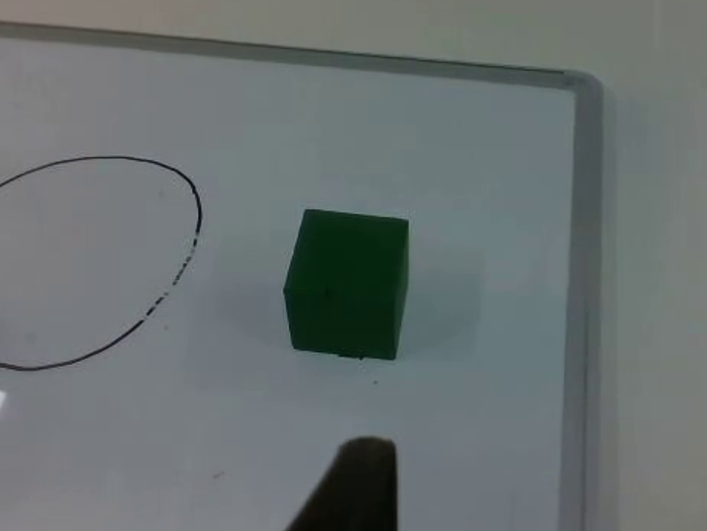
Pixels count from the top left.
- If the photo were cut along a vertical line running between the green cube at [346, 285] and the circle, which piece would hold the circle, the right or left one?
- Left.
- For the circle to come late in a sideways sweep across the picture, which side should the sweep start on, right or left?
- Right.
